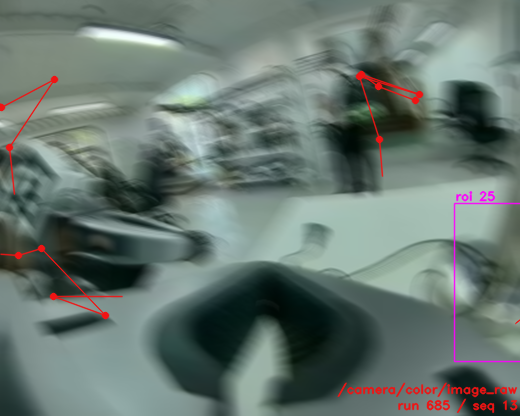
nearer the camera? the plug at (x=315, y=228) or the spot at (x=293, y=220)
The plug at (x=315, y=228)
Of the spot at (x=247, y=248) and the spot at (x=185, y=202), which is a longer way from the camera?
The spot at (x=185, y=202)
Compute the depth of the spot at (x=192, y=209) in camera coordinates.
303 centimeters
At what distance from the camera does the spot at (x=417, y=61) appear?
309 centimeters
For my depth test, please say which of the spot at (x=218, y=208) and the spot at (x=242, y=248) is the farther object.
The spot at (x=218, y=208)
